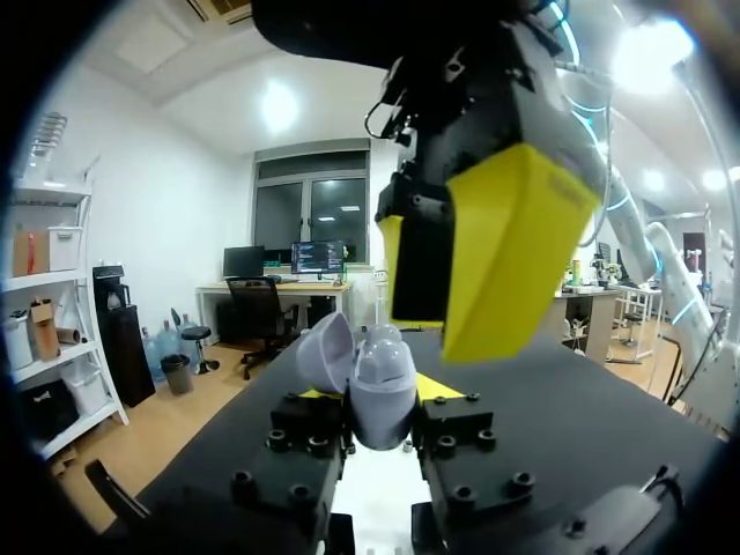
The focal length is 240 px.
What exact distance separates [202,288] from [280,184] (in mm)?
1724

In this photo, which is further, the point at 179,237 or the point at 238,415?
the point at 179,237

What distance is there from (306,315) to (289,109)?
2.099 metres

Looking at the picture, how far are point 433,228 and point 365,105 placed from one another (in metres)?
2.556

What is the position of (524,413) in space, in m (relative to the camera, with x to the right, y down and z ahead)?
(0.194, 0.177, 0.253)

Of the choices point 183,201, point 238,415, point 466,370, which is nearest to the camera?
point 238,415

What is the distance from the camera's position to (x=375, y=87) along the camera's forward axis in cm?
164.4

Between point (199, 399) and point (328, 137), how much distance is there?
3.037 meters

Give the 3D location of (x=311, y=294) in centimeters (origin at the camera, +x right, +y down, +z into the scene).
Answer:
(-59.8, 9.7, 204.1)

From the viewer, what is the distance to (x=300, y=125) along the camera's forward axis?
86.80 inches

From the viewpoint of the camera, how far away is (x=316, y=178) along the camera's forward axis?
289.9 centimetres

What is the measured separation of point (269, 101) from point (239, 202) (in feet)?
5.190

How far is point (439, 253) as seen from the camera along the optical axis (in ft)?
0.270

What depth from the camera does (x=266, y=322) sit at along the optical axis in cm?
174.1

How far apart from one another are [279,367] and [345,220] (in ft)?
8.884

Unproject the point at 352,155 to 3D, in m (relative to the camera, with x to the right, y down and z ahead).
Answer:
(-0.375, -1.652, 2.835)

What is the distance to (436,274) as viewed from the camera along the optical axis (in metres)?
0.083

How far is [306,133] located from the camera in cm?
241.6

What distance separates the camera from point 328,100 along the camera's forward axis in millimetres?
1803

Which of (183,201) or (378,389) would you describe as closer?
(378,389)

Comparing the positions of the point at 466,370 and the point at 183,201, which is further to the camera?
the point at 183,201

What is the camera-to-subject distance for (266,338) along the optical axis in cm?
177.5

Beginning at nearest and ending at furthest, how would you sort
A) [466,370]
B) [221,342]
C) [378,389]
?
[378,389] < [466,370] < [221,342]
